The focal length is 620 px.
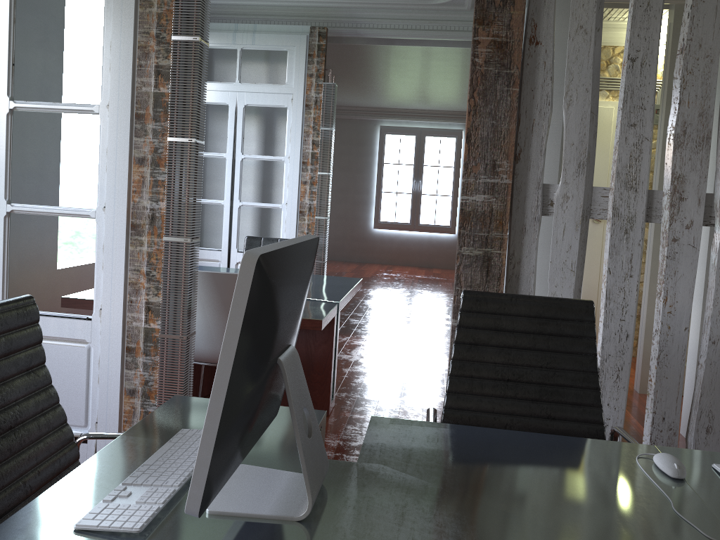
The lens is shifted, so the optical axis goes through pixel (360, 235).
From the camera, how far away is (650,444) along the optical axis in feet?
7.50

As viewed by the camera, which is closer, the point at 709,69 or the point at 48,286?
the point at 709,69

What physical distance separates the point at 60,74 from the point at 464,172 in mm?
1708

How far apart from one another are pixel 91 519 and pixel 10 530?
122 mm

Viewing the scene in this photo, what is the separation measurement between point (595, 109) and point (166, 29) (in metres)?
1.68

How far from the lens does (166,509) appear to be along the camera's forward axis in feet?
3.62

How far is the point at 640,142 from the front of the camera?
7.32ft

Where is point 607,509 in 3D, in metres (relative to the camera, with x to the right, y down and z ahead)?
(0.48, 0.53, 1.21)

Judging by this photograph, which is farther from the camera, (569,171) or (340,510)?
(569,171)

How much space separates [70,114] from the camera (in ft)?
8.49

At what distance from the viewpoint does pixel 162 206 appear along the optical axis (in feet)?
8.27

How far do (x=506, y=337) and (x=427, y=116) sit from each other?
33.6ft

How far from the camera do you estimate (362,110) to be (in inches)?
471

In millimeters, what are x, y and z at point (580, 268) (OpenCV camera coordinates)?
(811, 124, 2291)

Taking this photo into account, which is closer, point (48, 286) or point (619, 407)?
point (619, 407)

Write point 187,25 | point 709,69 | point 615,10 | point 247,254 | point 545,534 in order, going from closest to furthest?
point 247,254 < point 545,534 < point 709,69 < point 187,25 < point 615,10

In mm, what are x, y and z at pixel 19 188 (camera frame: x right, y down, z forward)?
(-1442, -196, 2635)

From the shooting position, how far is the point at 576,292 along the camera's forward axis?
2294 mm

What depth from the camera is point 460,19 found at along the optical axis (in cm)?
559

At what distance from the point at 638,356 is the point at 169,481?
4202 millimetres

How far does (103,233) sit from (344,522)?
74.1 inches

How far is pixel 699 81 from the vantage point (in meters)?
2.20

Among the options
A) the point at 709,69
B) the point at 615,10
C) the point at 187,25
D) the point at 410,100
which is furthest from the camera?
the point at 410,100
